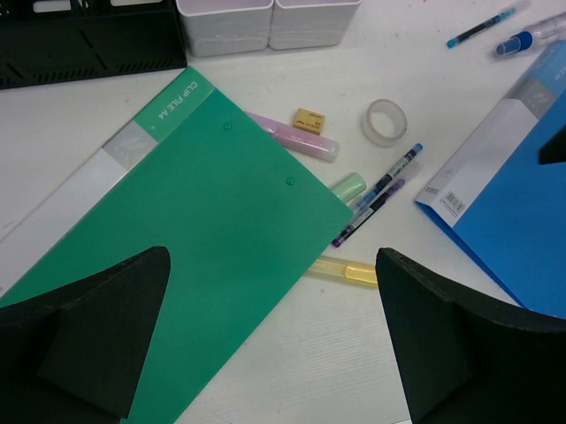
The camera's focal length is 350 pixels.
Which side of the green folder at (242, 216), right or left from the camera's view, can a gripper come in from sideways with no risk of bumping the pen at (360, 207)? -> Left.
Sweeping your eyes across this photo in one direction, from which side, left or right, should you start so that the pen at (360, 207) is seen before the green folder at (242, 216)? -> Right.
